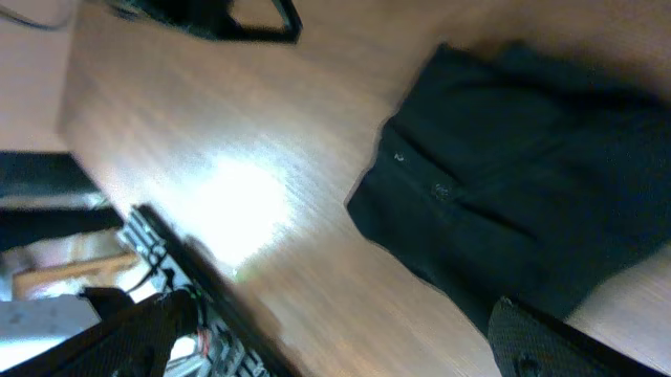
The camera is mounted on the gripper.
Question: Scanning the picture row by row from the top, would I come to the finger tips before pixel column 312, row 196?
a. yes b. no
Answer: b

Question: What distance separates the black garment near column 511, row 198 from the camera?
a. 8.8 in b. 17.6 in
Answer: a

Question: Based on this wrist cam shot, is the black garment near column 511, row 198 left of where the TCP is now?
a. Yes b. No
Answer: b

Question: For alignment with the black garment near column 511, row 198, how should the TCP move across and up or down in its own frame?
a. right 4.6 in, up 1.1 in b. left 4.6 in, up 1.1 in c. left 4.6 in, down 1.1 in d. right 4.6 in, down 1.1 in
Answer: d

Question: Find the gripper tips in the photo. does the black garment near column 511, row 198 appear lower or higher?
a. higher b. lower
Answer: a

